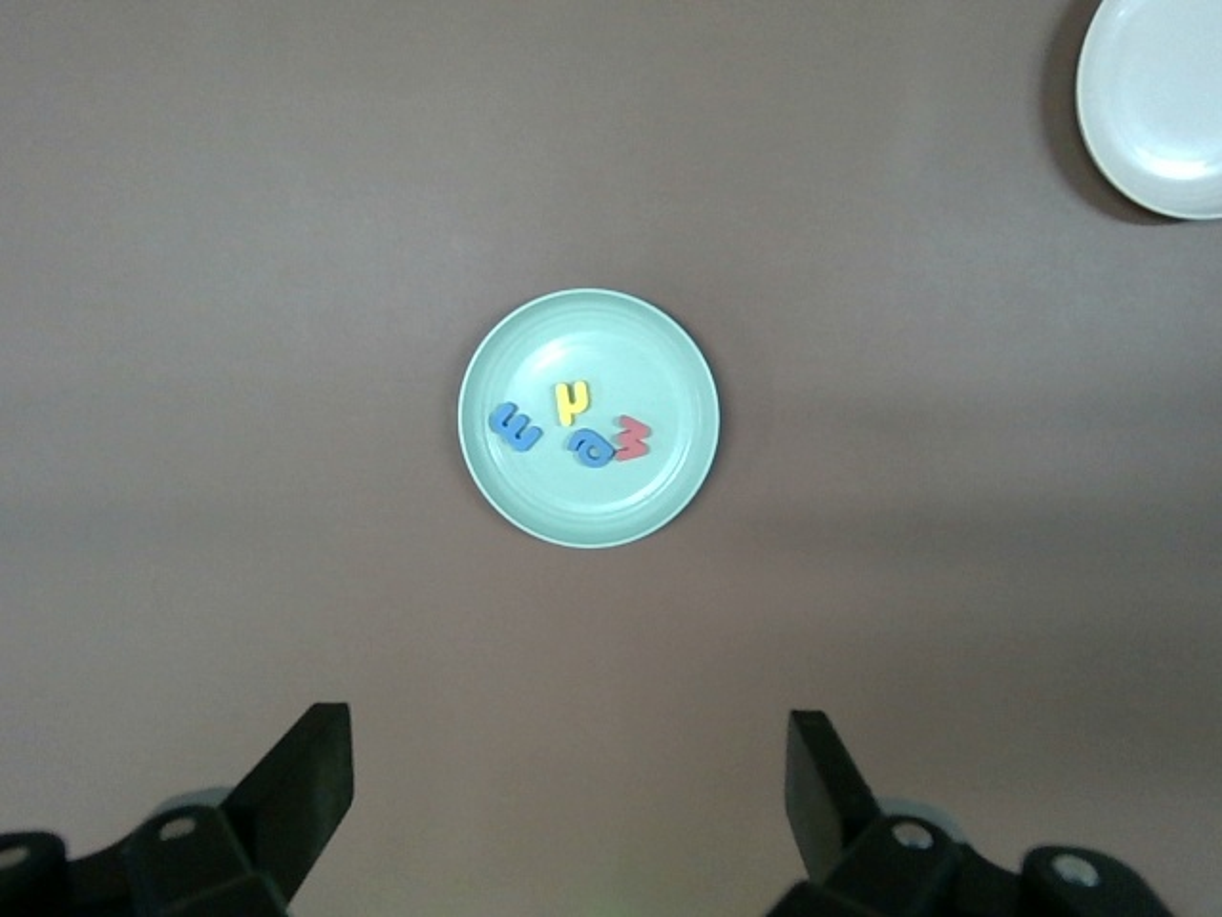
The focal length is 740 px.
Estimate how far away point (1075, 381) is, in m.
0.583
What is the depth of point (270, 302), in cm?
58.1
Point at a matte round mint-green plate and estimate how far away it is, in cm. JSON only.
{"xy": [659, 342], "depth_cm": 57.2}
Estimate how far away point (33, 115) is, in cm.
55.9
